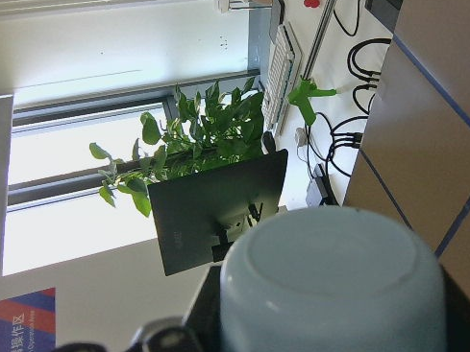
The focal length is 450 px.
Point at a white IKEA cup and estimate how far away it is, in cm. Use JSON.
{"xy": [324, 279], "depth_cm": 10.2}
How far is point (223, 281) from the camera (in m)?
0.113
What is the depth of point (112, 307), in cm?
232.6
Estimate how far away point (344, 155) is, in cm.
98.7
